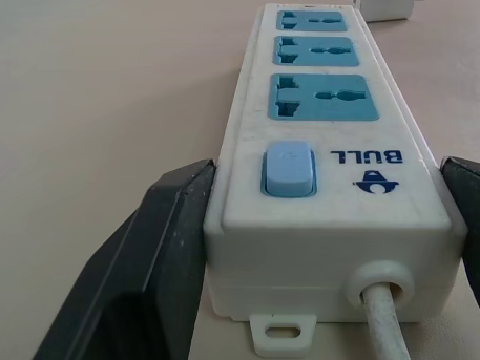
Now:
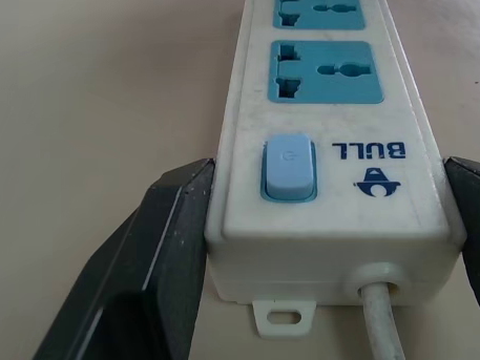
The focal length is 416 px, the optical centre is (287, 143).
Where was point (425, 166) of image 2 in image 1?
moved
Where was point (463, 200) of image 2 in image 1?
on the gripper
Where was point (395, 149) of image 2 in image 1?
moved
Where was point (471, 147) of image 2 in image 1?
out of view
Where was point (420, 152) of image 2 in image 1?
moved
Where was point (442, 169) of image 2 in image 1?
on the gripper
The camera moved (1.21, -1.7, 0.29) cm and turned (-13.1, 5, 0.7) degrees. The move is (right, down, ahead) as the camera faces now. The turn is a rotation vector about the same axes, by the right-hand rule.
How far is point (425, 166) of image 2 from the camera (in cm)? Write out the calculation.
Same point in image 1: it moved, so can't triangulate
Depth by eye ≈ 9.7 cm
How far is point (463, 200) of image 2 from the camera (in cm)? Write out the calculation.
Same point in image 1: it moves with the camera, so can't triangulate
Depth by eye ≈ 8.9 cm
